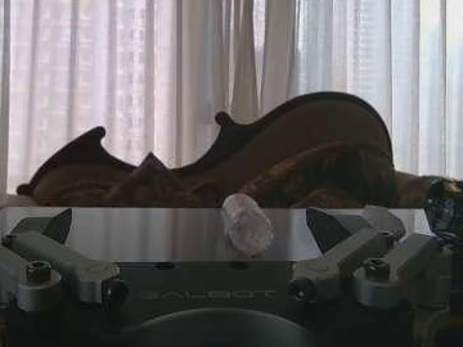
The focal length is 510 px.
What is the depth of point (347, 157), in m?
2.037
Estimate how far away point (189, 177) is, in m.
2.230
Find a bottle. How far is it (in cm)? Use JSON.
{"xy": [248, 229], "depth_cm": 72.7}
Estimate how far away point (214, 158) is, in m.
2.259
